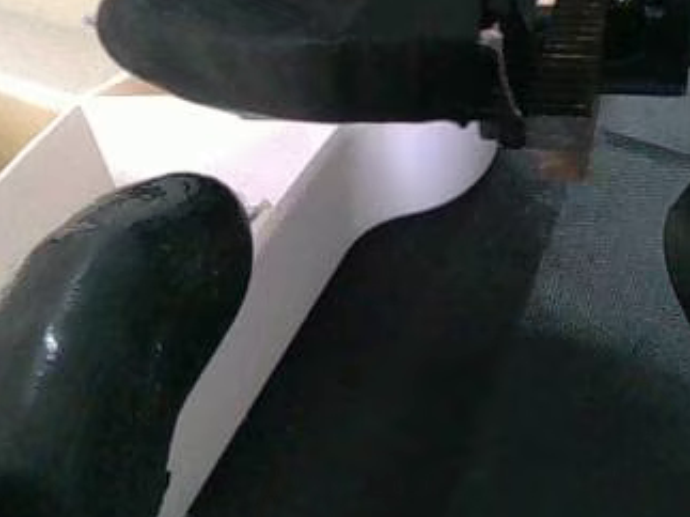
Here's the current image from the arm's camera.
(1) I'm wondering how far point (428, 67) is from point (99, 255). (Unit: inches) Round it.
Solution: Around 2 in.
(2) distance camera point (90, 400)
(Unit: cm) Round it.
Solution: About 7 cm from the camera.
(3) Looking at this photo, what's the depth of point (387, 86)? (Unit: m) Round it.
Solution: Estimated at 0.11 m.
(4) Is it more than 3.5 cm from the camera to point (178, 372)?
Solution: yes
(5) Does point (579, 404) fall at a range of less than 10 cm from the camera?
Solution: no
